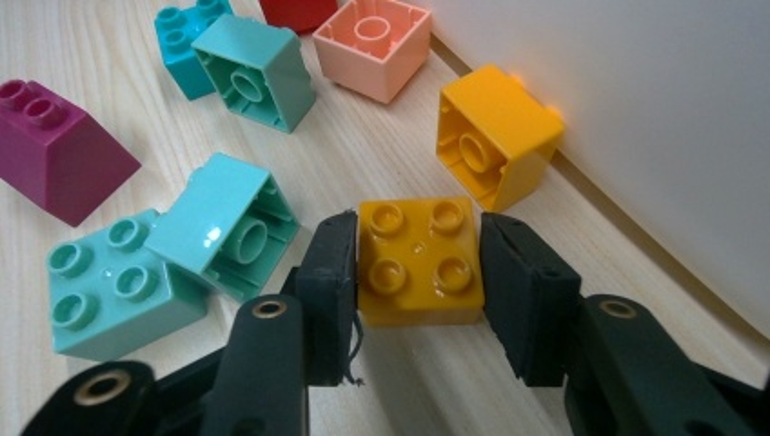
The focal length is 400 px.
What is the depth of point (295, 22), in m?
0.170
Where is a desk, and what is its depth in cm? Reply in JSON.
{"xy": [26, 315], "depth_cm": 12.3}
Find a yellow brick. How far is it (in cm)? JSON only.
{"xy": [418, 262], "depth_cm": 8.9}
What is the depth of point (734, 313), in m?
0.108
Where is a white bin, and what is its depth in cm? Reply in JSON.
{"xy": [654, 137], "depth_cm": 9.1}
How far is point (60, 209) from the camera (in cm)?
13.0
